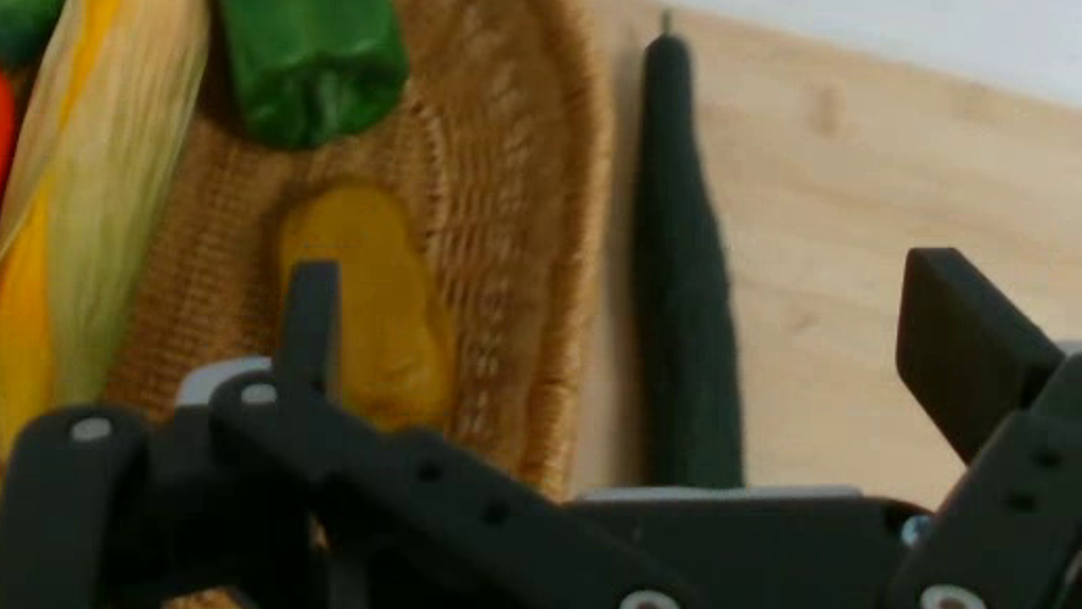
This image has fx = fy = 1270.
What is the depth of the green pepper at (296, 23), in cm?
43.6
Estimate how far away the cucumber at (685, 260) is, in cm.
44.7
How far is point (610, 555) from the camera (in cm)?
10.1
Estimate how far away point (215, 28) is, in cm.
47.6
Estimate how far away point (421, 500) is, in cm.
11.2
